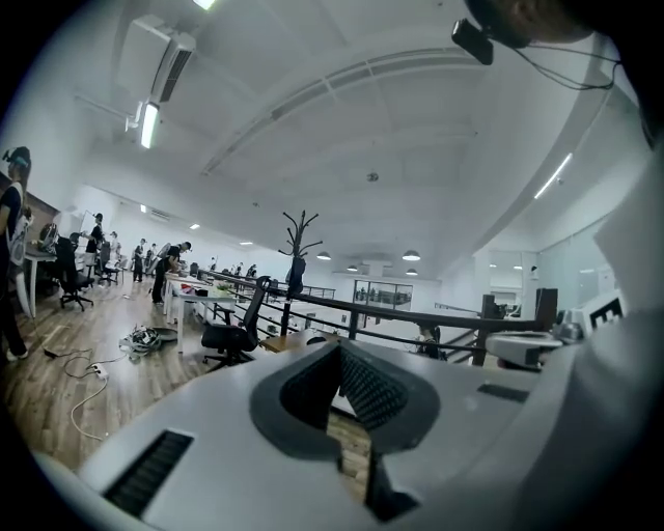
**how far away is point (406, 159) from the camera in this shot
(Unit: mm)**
2489 millimeters.

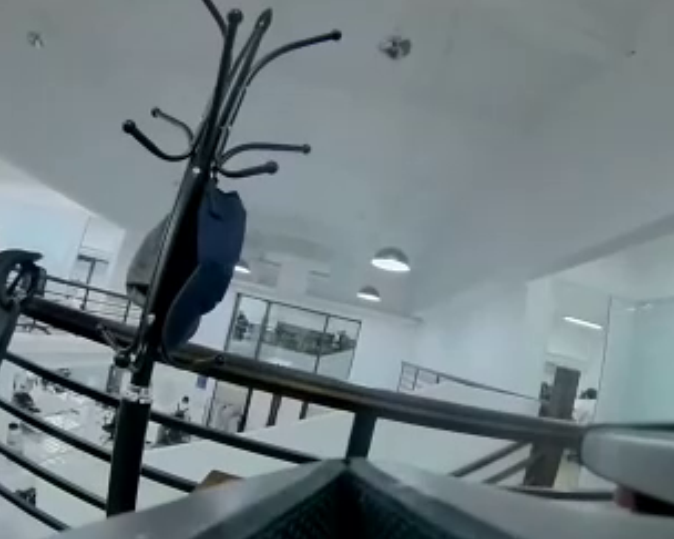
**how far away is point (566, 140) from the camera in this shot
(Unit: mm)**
2822 millimeters.

